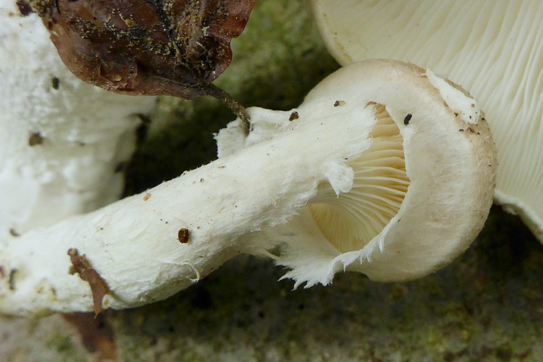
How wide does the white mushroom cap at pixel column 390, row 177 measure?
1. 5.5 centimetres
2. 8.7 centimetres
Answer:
1
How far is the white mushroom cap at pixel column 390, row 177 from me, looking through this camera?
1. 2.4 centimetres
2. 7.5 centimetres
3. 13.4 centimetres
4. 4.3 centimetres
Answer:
3
